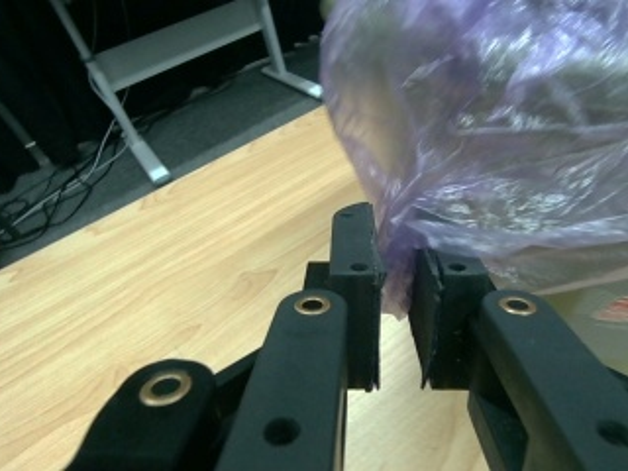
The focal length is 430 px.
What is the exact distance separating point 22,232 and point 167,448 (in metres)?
1.845

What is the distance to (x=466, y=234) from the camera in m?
0.090

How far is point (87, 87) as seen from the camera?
5.886 feet

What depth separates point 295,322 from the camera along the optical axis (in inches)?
2.62

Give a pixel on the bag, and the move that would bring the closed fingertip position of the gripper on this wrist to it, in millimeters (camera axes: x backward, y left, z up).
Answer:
(568, 118), offset (12, -41, 30)

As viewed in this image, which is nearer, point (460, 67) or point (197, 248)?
point (460, 67)

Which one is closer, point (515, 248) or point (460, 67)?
point (515, 248)

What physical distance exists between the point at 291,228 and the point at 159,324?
0.403 feet

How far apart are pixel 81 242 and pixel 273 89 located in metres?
1.779

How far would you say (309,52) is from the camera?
2.221 metres

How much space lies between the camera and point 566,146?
96mm

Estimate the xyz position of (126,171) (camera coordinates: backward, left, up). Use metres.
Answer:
(-1.771, 0.740, 0.254)

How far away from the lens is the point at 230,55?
2.147m

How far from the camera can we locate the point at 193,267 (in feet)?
1.154

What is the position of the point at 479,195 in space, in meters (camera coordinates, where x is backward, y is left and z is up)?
(-0.095, -0.038, 0.009)

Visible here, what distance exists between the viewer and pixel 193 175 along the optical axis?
1.478 ft

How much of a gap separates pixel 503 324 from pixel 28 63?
6.763 feet

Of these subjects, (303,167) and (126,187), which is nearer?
(303,167)
